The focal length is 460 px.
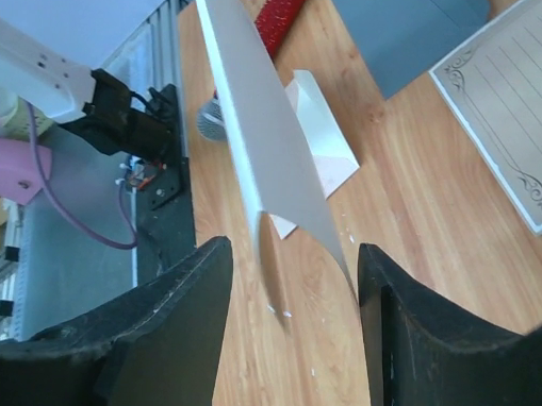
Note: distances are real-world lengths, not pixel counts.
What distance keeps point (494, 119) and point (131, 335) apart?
0.360m

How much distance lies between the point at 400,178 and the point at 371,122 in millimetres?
72

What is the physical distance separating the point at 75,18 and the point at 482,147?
0.766 meters

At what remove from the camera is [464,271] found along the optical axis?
1.129 feet

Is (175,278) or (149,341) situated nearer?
(149,341)

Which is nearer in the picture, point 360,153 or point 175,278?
point 175,278

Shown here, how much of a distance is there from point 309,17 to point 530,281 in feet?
1.305

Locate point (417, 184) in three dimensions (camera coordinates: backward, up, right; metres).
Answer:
(-0.392, 0.016, 0.130)

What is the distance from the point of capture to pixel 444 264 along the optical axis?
0.357 metres

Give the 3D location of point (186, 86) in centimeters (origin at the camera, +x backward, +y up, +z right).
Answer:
(-70.4, 17.7, -12.6)

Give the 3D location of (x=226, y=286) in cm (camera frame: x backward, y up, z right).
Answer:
(-14.5, -2.6, -1.4)

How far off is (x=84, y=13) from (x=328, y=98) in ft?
1.846

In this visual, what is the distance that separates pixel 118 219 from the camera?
0.722 m

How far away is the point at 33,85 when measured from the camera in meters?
0.515

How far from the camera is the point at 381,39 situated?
0.465m

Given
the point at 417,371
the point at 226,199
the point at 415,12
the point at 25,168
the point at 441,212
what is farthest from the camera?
the point at 25,168

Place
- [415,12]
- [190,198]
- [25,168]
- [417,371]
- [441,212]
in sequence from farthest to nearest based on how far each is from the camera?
[25,168] > [190,198] > [415,12] > [441,212] > [417,371]

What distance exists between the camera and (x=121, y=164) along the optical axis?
0.753m

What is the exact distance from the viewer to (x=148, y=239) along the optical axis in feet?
2.132

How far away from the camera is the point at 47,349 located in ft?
0.213

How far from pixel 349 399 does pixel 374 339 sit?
0.312m

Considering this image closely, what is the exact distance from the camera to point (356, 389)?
15.02 inches

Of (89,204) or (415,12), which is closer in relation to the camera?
(415,12)
